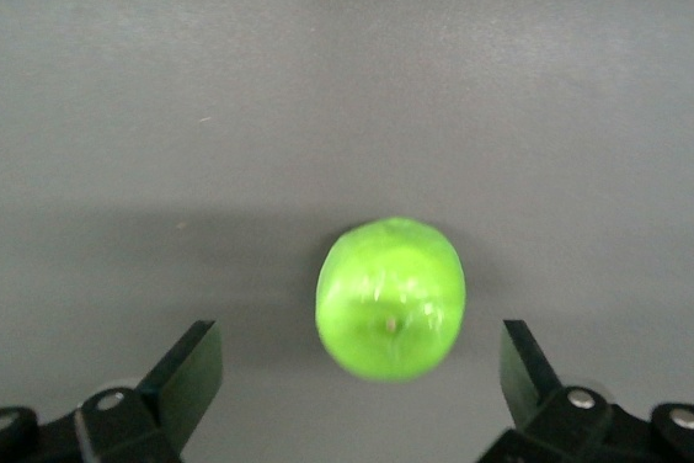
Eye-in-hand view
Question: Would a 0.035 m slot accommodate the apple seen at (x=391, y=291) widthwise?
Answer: no

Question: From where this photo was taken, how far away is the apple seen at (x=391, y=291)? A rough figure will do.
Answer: 8 in

